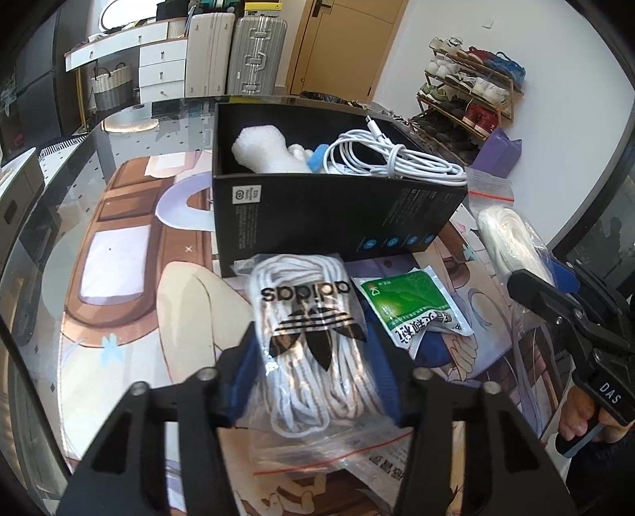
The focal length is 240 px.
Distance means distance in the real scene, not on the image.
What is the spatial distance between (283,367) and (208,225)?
12.5 centimetres

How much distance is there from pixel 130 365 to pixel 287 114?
215 mm

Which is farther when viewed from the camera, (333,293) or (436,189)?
(436,189)

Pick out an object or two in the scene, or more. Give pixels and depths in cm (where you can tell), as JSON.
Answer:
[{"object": "green sachet", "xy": [412, 306], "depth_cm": 15.3}, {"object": "white foam roll", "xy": [266, 149], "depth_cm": 15.6}, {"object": "black box", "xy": [337, 214], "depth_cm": 13.4}, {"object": "printed mat", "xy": [131, 286], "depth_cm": 12.5}, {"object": "coiled white cable", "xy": [381, 157]}, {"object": "shoe rack", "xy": [468, 91], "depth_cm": 95.5}]

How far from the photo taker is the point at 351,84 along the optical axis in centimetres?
193.3

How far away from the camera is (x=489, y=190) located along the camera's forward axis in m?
0.121

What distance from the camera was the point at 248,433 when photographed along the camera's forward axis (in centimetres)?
9.7

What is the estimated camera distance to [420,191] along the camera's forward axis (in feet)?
0.456

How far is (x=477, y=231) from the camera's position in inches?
10.73

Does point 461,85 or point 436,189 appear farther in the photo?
point 461,85

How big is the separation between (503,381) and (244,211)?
0.760 ft

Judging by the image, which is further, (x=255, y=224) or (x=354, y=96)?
(x=354, y=96)

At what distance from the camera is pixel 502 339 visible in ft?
0.560

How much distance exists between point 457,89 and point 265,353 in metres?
1.768

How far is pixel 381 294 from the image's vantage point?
0.159 meters

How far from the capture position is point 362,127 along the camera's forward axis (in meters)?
0.209

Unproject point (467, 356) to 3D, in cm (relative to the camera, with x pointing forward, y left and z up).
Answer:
(15.2, -11.7, -7.1)

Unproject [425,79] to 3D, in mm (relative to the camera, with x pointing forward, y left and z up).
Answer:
(1460, -923, 1559)
